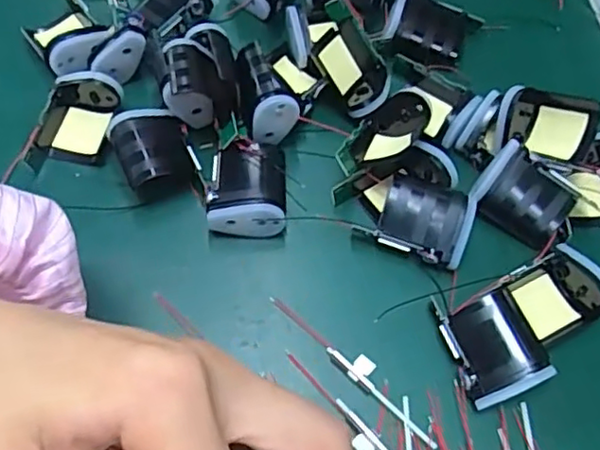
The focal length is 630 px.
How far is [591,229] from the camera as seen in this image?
12.24 inches

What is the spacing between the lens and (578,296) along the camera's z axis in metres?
0.28

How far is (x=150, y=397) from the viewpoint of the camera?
14.8 cm

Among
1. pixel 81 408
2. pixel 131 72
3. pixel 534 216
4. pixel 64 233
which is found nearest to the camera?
pixel 81 408

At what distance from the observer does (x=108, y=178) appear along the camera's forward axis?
314 mm

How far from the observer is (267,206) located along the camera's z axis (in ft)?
0.94

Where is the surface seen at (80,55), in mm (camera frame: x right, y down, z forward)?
(-114, -88, 329)

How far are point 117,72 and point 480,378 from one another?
0.23m

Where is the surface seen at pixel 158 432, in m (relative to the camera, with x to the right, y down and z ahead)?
(-0.033, 0.048, 0.146)

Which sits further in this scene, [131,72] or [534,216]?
[131,72]

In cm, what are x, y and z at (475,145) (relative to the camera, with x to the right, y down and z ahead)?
(8.9, -4.0, 31.9)

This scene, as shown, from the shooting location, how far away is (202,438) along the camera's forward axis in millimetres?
147

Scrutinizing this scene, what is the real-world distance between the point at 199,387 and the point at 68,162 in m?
0.20

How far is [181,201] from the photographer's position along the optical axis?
1.026 feet

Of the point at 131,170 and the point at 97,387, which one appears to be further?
the point at 131,170

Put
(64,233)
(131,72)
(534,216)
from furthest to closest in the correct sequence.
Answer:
(131,72), (534,216), (64,233)

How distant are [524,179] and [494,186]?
0.01m

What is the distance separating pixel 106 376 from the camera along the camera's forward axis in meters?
0.15

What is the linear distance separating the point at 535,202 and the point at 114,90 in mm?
212

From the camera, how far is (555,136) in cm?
31.7

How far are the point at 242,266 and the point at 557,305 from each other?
150mm

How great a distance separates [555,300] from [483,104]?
10.2cm

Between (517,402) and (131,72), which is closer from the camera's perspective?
(517,402)
